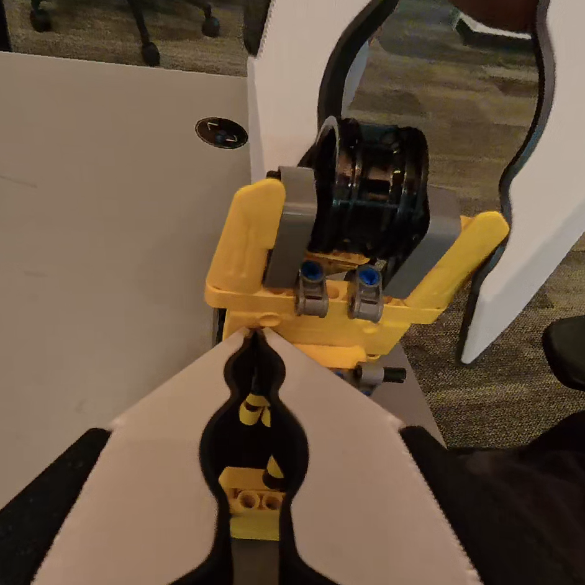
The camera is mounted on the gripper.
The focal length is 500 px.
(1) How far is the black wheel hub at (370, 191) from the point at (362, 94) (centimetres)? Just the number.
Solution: 222.4
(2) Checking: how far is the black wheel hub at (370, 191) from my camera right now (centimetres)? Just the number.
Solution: 12.0
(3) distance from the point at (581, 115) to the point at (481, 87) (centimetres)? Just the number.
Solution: 268.4
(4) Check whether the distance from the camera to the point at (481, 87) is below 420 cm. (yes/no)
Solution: yes
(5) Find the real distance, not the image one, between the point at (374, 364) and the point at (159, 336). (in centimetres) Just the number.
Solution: 11.1
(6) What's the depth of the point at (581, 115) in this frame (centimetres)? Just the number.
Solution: 11.9
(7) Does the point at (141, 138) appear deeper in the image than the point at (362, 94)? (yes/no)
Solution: no
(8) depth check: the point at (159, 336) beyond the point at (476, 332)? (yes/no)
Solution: yes
